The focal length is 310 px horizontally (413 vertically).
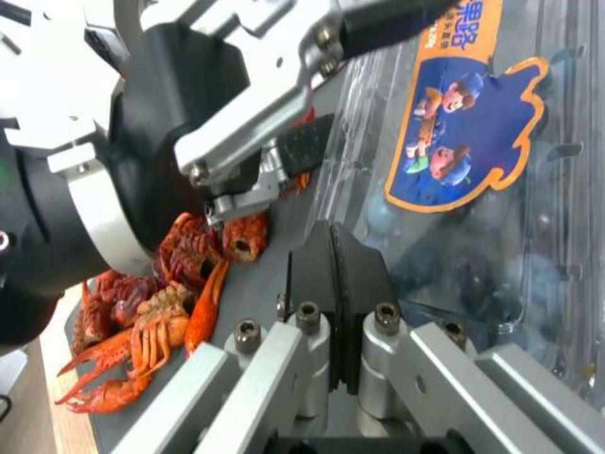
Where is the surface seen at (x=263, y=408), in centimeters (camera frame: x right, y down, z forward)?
(-0.8, 2.6, 6.0)

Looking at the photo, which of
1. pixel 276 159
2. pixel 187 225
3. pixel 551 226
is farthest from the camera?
pixel 187 225

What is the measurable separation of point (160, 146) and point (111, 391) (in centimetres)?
18.1

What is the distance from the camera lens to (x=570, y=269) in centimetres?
10.5

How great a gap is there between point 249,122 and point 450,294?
0.323 ft

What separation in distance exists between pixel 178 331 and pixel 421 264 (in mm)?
144

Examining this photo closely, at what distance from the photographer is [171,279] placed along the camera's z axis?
21.2 centimetres

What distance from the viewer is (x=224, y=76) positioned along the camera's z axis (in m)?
0.097

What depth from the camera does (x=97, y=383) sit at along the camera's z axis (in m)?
0.234

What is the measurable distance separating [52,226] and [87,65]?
0.040 m

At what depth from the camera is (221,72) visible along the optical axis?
96 millimetres

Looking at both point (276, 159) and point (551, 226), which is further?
point (276, 159)

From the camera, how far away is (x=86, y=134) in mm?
90

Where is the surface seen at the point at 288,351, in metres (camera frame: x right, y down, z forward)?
(-0.004, 0.021, 0.071)

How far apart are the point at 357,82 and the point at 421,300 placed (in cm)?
13.0

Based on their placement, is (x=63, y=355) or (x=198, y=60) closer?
(x=198, y=60)

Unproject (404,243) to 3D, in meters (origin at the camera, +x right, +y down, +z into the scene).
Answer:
(0.048, 0.005, 0.147)

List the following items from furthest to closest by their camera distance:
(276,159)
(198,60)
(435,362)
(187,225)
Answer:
(187,225) > (276,159) > (198,60) > (435,362)

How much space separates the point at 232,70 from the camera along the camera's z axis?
0.328 feet

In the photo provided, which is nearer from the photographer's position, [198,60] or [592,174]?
[198,60]

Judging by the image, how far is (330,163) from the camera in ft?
0.659

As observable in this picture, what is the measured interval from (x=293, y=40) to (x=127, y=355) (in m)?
0.221

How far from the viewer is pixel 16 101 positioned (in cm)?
9.1
